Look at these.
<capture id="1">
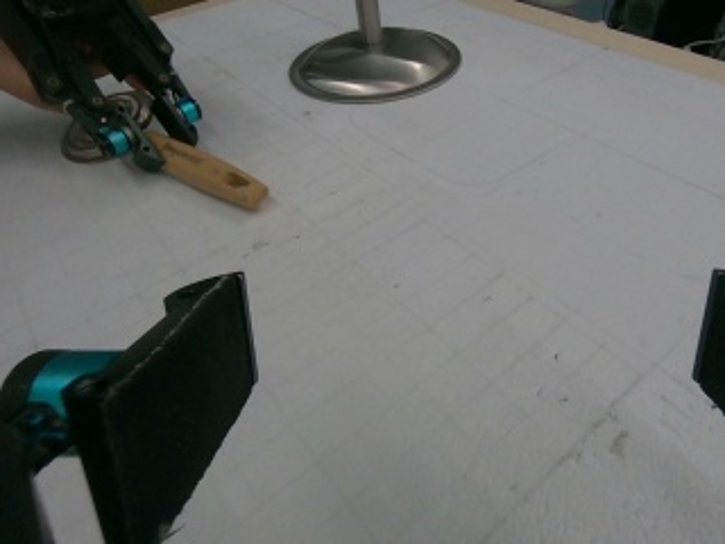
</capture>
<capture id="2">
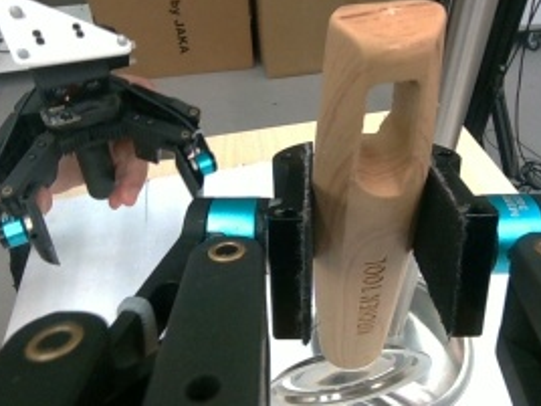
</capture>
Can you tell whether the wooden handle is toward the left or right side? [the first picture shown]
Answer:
Left.
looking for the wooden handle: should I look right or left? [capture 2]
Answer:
Right.
